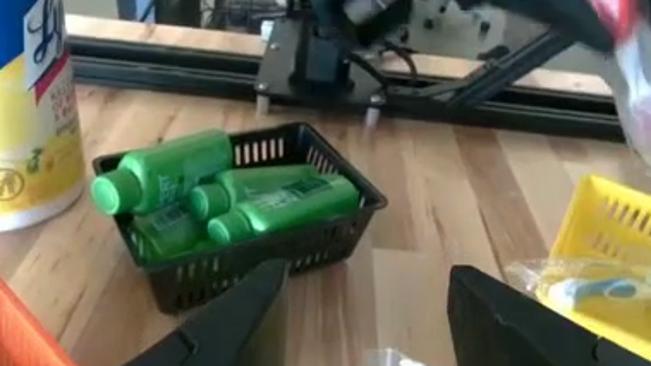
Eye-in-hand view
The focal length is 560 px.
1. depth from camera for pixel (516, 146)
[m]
0.539 meters.
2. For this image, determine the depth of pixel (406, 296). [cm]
35.6 centimeters.
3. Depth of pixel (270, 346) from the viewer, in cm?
8.7 centimeters.
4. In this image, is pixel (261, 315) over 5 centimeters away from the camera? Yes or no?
Yes.
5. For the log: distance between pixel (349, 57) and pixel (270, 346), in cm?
48.9 centimeters.
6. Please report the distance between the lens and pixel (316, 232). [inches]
13.2 inches.
